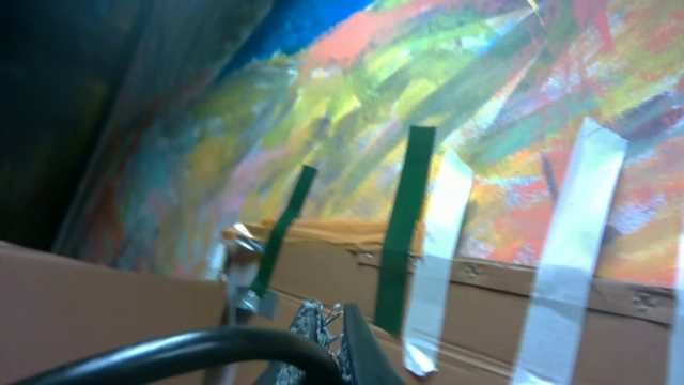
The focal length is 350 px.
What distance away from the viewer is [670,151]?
340mm

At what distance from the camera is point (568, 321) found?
0.349 metres

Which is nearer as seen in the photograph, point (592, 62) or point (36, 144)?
point (592, 62)

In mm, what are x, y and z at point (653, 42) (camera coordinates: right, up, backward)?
(348, 164, -381)

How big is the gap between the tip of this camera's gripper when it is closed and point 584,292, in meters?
0.363

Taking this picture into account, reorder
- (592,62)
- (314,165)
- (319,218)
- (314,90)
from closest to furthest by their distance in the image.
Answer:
(592,62) → (319,218) → (314,165) → (314,90)

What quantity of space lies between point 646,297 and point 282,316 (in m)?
0.506

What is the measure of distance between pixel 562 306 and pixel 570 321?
0.050ft

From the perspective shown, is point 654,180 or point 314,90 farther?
point 314,90

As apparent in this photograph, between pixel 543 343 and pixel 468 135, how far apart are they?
27.7 cm

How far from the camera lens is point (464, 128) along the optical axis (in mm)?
503

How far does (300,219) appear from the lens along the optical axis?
2.202 ft

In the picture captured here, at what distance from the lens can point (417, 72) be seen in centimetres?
59.5

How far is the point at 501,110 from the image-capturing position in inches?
18.65

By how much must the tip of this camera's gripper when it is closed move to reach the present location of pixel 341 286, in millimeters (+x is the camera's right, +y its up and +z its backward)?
(4, -118, -462)

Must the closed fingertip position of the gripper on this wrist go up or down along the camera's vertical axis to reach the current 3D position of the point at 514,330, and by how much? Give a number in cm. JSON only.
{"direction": "down", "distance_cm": 11.9}

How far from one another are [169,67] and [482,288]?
1628 mm

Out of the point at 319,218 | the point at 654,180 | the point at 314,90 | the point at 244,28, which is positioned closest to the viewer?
the point at 654,180

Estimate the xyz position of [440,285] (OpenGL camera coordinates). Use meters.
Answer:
(0.132, -0.123, -0.450)

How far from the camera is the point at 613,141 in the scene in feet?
1.228

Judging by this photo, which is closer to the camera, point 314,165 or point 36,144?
point 314,165

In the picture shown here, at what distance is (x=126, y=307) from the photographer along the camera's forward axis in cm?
51.0

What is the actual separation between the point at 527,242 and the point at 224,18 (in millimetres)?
1321

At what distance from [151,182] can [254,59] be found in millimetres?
603

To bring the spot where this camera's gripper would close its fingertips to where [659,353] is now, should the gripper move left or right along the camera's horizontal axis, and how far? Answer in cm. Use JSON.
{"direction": "right", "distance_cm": 28.0}

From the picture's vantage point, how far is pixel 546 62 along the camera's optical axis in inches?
17.87

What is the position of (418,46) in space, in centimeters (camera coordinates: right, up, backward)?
(14.1, 25.5, -61.2)
